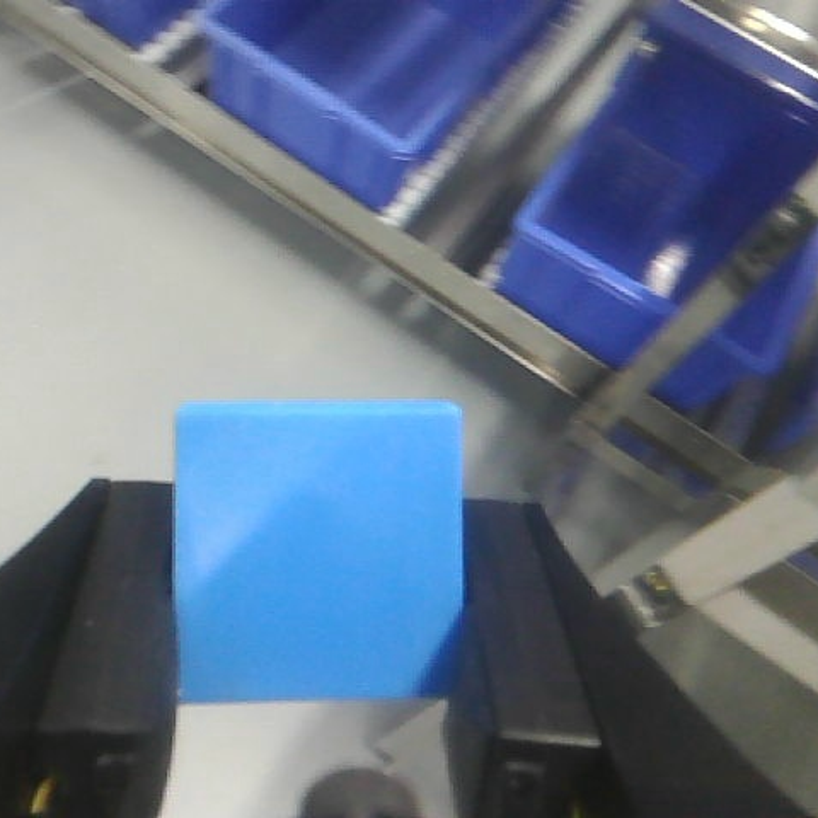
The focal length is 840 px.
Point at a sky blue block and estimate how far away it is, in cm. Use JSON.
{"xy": [321, 510], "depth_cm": 10.9}
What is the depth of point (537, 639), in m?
0.096
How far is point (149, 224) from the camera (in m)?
1.350
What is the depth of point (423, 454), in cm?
10.9
